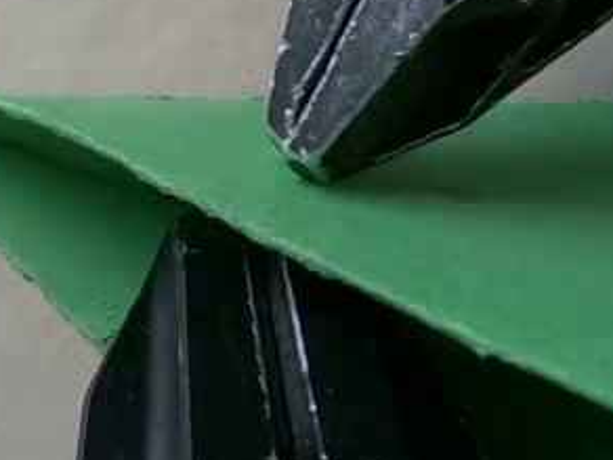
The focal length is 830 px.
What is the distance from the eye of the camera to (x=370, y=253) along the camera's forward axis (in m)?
0.070

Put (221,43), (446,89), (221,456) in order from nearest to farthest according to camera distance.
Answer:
1. (221,456)
2. (446,89)
3. (221,43)

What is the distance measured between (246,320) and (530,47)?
38 millimetres

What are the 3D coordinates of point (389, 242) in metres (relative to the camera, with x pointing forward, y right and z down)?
(0.072, 0.007, 0.001)

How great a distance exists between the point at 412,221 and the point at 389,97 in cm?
1.2

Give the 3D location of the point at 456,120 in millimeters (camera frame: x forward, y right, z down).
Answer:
(84, 14, -11)

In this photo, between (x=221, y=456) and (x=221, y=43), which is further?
(x=221, y=43)

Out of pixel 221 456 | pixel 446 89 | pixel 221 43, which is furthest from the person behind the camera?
pixel 221 43

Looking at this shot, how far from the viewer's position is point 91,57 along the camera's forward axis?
0.369 ft

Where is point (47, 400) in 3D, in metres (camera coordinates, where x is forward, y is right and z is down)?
(0.093, -0.030, 0.020)

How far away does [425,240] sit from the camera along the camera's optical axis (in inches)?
2.95

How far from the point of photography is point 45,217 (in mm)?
104

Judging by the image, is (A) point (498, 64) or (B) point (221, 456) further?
(A) point (498, 64)

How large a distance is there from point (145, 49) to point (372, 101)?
0.165 feet

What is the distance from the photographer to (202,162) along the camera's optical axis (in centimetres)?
8.6

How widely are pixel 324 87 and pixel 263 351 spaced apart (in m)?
0.025

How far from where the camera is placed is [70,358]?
0.316 ft

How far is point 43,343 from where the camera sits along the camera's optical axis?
0.096 m

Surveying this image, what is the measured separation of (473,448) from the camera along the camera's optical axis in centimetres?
6.6

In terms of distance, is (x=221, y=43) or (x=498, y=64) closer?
(x=498, y=64)

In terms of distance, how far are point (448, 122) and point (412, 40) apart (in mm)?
13

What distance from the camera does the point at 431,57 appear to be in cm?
7.5
